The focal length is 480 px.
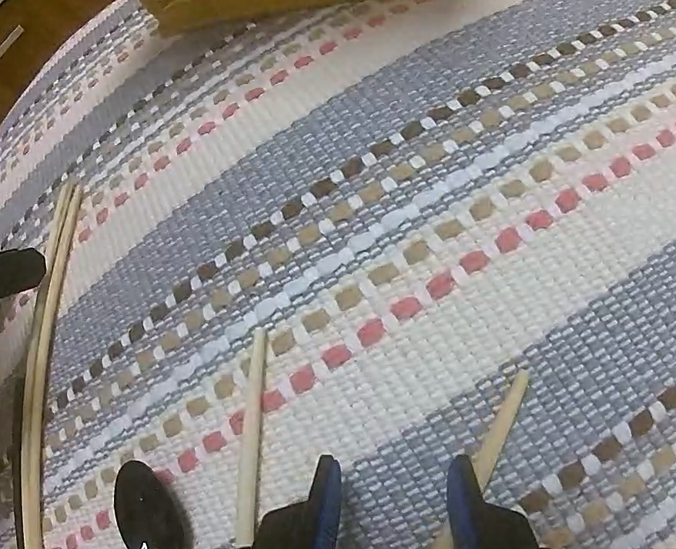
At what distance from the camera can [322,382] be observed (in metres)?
0.15

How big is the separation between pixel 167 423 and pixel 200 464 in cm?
2.1

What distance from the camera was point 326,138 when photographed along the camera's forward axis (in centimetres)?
18.4

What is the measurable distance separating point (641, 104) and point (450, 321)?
118 millimetres

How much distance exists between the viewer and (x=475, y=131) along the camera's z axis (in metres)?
0.17

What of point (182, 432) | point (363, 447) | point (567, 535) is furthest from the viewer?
point (182, 432)

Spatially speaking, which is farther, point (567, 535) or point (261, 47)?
point (261, 47)

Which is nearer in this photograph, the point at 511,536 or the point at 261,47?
the point at 511,536

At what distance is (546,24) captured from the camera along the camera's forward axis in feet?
0.58

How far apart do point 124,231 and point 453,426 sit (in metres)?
0.16

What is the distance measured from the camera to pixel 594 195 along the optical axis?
0.467ft

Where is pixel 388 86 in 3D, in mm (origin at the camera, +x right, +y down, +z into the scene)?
(19, -79, 186)

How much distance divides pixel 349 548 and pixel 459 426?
50 millimetres

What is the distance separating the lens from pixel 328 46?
207 millimetres

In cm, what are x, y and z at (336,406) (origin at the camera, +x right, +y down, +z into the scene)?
(-0.1, 4.0, 14.2)

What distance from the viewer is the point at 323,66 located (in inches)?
7.95

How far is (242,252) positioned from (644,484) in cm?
15.6

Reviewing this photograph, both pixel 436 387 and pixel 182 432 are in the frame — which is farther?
pixel 182 432

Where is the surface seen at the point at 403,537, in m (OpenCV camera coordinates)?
(0.018, 0.075, 0.120)

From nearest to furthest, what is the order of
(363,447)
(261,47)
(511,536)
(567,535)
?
(511,536) → (567,535) → (363,447) → (261,47)

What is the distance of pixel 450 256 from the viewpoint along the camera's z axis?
14.9 cm

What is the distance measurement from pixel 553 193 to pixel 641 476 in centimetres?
9.5

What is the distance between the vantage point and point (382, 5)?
209 millimetres
